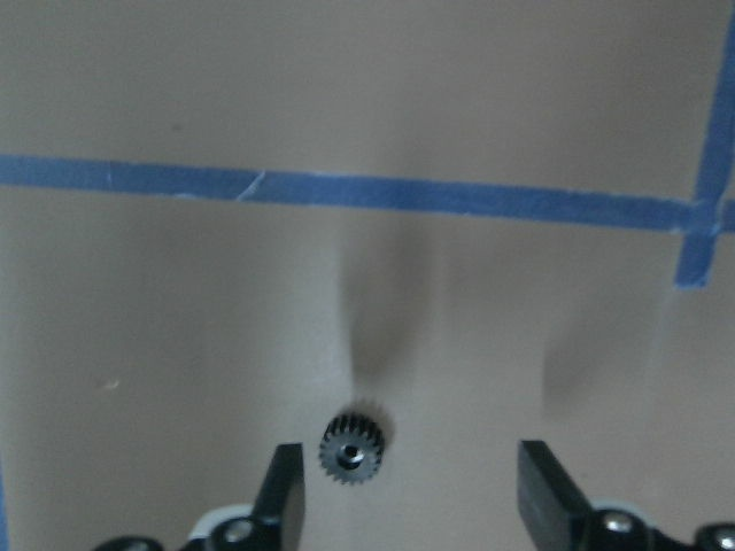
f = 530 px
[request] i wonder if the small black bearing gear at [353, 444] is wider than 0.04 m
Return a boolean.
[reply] False
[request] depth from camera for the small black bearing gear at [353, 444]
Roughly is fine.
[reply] 0.18 m
